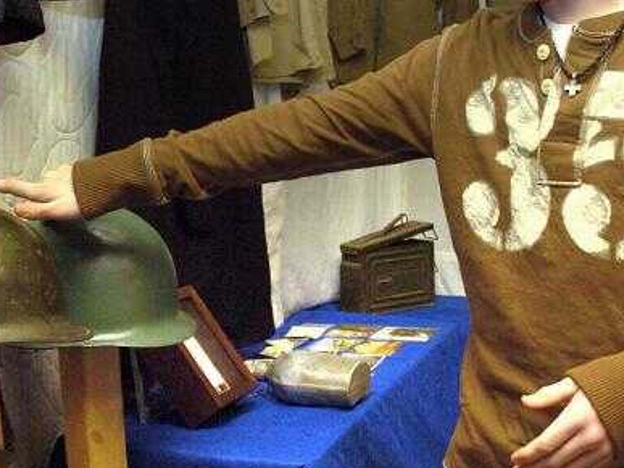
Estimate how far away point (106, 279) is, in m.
1.601
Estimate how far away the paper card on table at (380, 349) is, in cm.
262.3
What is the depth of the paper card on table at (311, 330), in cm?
286.7
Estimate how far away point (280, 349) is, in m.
2.672
